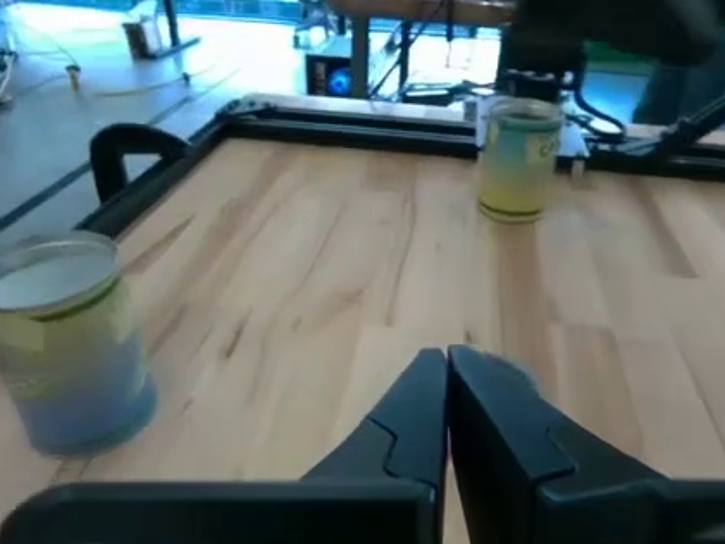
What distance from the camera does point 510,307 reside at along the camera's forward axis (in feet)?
1.345

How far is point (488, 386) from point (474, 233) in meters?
0.427

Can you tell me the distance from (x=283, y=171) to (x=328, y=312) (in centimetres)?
25.1

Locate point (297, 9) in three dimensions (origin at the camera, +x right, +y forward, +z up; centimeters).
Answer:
(-49.7, 432.3, 202.1)

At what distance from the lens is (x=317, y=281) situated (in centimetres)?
43.5

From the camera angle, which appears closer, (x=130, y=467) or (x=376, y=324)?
(x=130, y=467)

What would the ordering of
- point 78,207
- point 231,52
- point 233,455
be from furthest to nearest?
point 231,52
point 78,207
point 233,455

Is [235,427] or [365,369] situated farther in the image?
[365,369]

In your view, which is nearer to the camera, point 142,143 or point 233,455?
point 233,455

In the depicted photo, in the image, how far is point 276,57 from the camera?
4.131 m

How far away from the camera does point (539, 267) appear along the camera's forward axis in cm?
45.6

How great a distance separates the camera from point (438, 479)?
0.061 meters

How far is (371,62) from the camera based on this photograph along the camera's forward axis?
1.901m

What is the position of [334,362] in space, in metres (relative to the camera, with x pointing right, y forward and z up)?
(-0.017, 0.360, -0.058)

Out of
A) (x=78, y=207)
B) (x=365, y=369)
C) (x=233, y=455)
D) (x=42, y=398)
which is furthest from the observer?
(x=78, y=207)

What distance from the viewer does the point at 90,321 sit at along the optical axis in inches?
10.45

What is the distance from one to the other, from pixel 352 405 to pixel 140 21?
13.567ft

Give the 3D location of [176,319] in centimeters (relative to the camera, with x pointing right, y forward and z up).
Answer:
(-12.8, 39.4, -3.3)

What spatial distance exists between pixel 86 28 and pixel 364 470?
5.594 m

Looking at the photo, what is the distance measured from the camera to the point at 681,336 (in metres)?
0.383

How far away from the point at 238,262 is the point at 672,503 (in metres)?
0.437

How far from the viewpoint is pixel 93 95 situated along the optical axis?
344.9 cm

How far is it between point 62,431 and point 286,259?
0.216 meters
